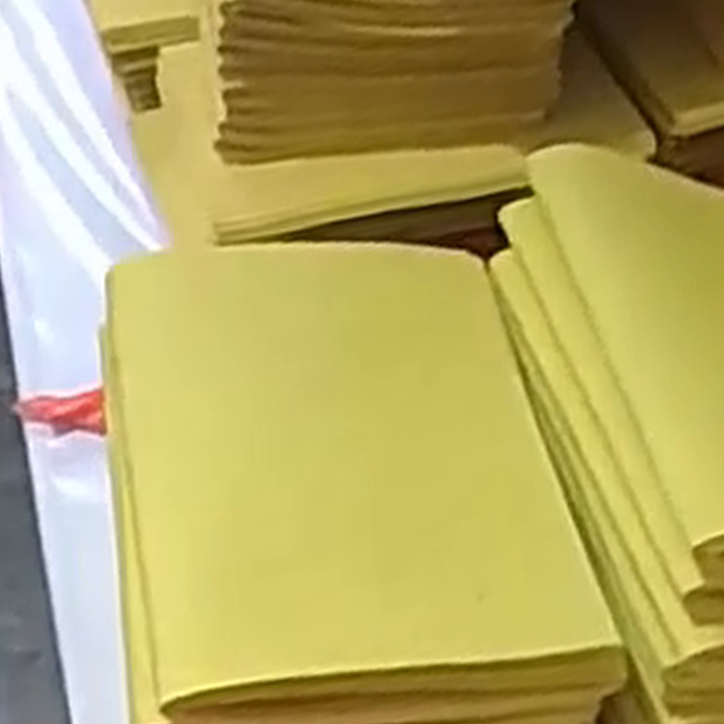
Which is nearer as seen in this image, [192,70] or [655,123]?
[655,123]

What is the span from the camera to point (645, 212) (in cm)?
51.3

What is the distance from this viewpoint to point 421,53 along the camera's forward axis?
569mm

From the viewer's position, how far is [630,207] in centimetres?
51.3

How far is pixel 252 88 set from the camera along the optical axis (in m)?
0.574

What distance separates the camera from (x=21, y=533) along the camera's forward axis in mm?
1787

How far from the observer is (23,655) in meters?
1.690

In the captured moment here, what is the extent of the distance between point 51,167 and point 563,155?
28.3cm

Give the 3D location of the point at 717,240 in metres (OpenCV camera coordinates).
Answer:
(0.111, -0.038, 0.514)

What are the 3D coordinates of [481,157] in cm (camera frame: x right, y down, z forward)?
(4.2, -7.2, 58.5)

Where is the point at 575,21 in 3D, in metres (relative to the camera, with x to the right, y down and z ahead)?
(0.074, -0.118, 0.570)

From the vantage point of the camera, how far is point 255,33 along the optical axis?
1.828 feet

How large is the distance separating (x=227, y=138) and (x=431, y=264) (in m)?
0.113

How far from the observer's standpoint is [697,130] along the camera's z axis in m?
0.590

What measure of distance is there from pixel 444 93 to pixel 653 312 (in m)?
0.117

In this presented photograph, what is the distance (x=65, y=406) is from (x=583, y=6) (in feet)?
0.767

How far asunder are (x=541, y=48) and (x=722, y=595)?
0.239 meters

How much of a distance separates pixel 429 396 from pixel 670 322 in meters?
0.080

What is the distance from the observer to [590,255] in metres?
0.519
